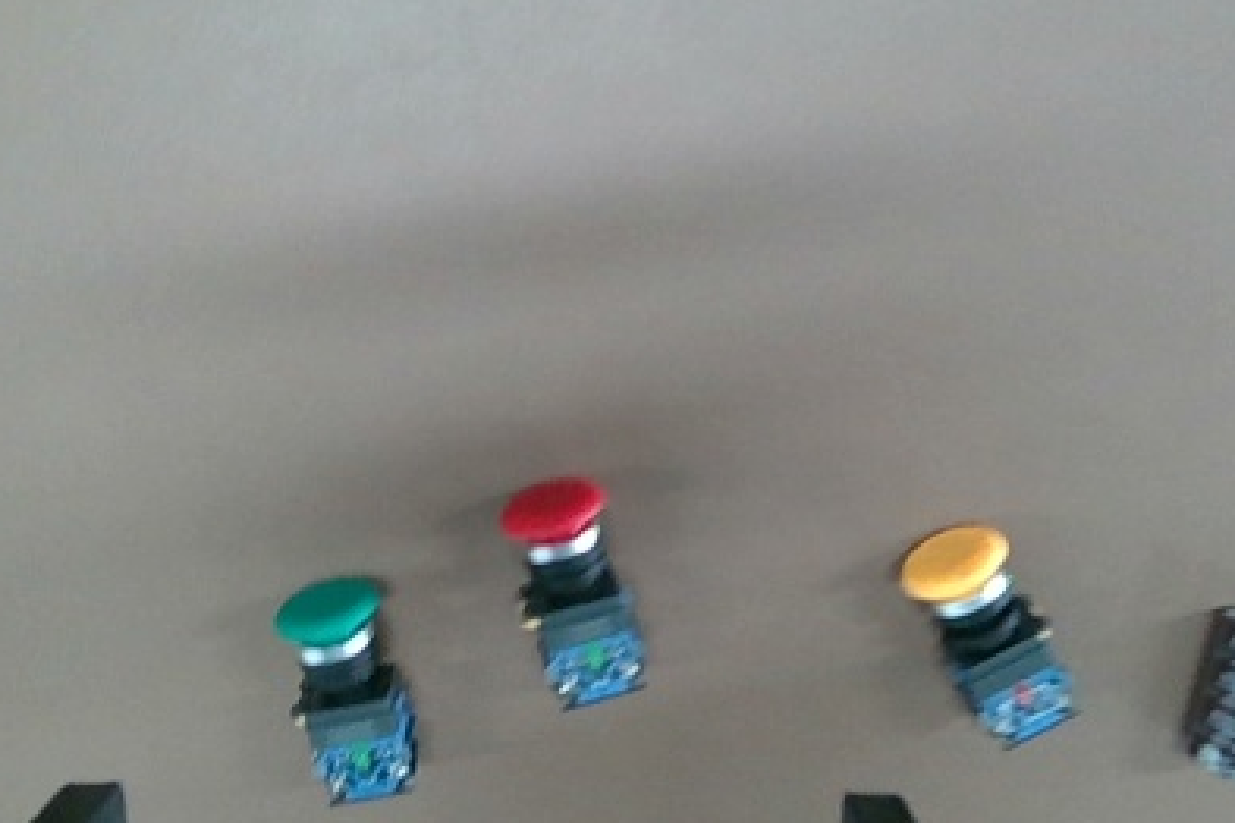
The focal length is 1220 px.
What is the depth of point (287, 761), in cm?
47.9
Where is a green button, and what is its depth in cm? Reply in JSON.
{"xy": [340, 604], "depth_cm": 44.2}
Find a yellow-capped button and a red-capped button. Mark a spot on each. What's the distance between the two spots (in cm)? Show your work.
Yellow-capped button: pixel (963, 557), depth ≈ 44.5 cm
Red-capped button: pixel (551, 510), depth ≈ 43.4 cm
Offset across the image ≈ 15.2 cm
Depth offset = 44.5 - 43.4 = 1.1 cm
Distance = √(offset across the image² + depth offset²) = √(15.2² + 1.1²) = 15.2 cm
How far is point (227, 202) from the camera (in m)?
0.426
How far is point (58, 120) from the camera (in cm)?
41.7
